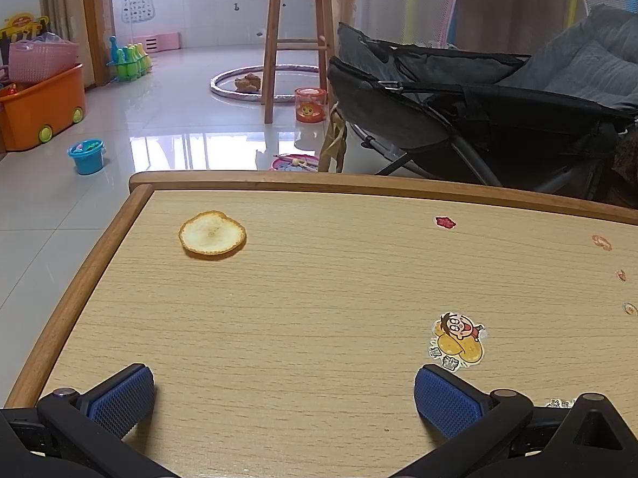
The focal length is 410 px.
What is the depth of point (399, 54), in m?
0.903
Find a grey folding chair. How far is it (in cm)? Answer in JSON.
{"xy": [510, 93], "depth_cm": 50.7}
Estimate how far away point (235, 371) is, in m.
0.173
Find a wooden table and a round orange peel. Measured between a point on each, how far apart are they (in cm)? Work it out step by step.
Wooden table: pixel (293, 277), depth: about 21.9 cm
Round orange peel: pixel (212, 235), depth: about 24.2 cm
Offset in the image plane: about 5.5 cm
Depth offset = 24.2 - 21.9 = 2.3 cm
Straight-line distance = sqrt(offset in the image plane^2 + depth offset^2) = sqrt(5.5^2 + 2.3^2) = 6.0 cm
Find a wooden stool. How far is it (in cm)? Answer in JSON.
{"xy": [274, 6], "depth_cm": 147.2}
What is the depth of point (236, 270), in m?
0.223
